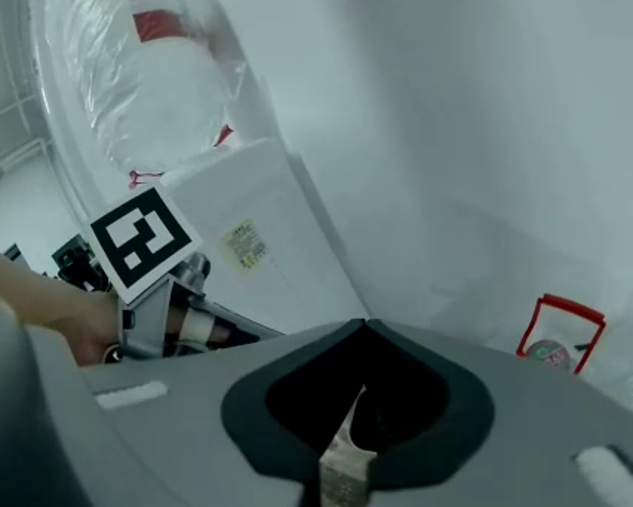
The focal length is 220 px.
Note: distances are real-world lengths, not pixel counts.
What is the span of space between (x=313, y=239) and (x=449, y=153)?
0.29 metres

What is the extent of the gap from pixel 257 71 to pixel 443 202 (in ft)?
1.34

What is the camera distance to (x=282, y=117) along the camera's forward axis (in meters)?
0.37

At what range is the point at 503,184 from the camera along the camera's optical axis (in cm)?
24.7

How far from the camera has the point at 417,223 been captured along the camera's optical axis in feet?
1.23

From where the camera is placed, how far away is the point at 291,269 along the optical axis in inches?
16.31

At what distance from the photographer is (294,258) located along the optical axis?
41.8 cm

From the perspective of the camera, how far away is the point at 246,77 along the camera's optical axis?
33.9 centimetres

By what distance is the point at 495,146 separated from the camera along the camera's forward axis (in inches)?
8.65

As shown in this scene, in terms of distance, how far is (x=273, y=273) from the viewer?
388 mm

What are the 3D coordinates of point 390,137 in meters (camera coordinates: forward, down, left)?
(0.297, -0.177, -0.108)

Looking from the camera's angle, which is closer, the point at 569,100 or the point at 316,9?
the point at 569,100

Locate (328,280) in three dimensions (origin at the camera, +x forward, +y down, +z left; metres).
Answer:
(0.484, 0.059, -0.024)

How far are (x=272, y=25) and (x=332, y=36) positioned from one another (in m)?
0.12

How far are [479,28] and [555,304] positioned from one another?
1.277ft

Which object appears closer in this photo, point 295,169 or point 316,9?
point 316,9
